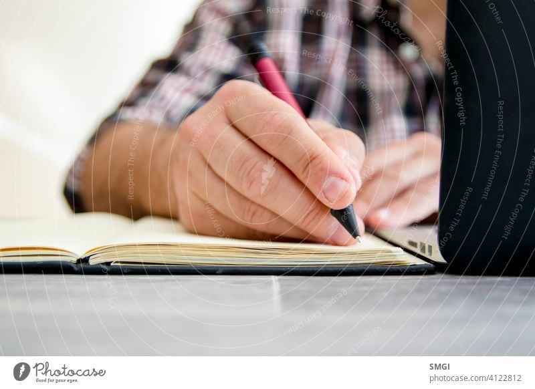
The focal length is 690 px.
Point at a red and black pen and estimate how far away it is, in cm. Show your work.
Location: (287, 96)
Edge pixels: (253, 40), (360, 240)
Apparent size = sqrt((360 - 253)**2 + (240 - 40)**2) = 227 px
True size ~ 12.5 cm
Depth = focal length * true size / apparent size = 690 * 12.5 / 227 = 38.0 cm
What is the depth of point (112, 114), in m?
0.532
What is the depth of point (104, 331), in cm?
26.8
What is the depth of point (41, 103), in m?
0.564
